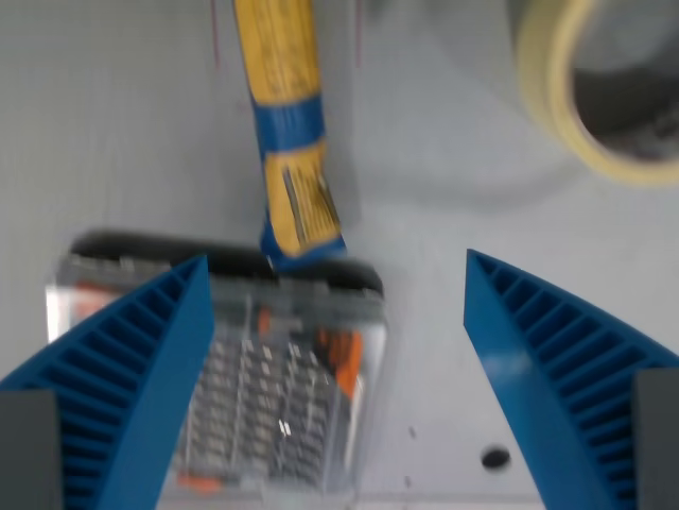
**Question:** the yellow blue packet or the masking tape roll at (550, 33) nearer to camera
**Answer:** the masking tape roll

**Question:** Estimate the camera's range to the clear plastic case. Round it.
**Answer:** ~35 cm

